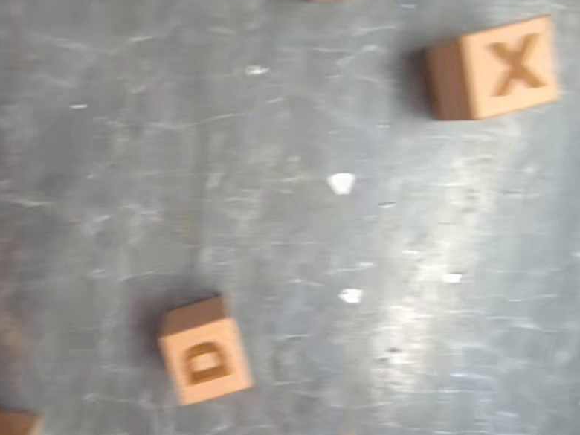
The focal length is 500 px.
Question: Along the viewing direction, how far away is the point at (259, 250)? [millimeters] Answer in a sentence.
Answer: Relative to the camera, the point at (259, 250) sits at a depth of 236 mm.

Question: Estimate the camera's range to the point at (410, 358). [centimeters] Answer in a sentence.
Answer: The depth of the point at (410, 358) is 25.7 cm.

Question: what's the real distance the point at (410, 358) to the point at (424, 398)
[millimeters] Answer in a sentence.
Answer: The estimated distance from the point at (424, 398) to the point at (410, 358) is 20 mm.

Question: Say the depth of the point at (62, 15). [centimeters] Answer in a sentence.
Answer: The distance from the camera to the point at (62, 15) is 20.3 cm.

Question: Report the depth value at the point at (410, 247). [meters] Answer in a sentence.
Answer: The camera is separated from the point at (410, 247) by 0.248 m.

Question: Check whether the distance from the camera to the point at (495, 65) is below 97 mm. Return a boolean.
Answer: False

